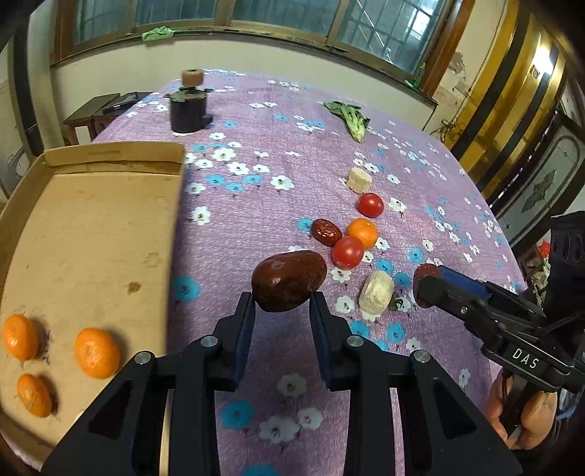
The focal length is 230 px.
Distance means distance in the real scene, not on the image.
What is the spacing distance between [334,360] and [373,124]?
57.7 cm

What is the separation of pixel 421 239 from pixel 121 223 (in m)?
0.346

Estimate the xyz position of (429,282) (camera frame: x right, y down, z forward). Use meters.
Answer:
(0.100, 0.028, 0.126)

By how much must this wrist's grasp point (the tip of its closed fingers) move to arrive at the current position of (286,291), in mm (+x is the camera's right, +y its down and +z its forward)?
(3, -9, -21)

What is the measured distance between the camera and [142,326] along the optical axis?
13.0 centimetres

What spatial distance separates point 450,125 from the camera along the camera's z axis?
1057mm

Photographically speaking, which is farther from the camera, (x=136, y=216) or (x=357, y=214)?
(x=357, y=214)

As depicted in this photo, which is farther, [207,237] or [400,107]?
[400,107]

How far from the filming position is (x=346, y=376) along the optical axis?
6.5 cm

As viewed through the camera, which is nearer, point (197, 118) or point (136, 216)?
point (136, 216)

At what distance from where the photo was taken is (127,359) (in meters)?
0.111

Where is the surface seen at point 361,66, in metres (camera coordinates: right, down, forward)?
(0.449, -0.971, 0.929)

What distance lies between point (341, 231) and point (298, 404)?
16.9cm

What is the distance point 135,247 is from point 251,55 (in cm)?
125.5

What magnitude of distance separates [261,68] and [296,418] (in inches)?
54.24

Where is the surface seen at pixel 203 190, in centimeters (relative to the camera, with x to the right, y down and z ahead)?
(-8.2, -5.1, 22.2)

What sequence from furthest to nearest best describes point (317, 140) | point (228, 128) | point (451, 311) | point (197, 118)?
point (317, 140), point (228, 128), point (197, 118), point (451, 311)

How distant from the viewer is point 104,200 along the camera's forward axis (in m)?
0.174

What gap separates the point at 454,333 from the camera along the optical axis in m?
0.187

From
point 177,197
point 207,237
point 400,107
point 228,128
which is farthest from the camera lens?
point 400,107

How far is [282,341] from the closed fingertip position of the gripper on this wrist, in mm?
45

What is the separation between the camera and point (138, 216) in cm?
17.9

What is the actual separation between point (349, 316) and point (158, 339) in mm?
152

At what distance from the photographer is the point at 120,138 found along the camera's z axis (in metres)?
0.232

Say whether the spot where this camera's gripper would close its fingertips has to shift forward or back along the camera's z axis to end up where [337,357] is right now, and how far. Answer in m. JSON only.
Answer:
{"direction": "back", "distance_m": 0.058}

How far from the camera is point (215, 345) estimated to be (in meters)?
0.076

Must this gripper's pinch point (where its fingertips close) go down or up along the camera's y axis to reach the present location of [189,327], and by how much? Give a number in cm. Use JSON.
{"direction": "down", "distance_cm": 2.7}
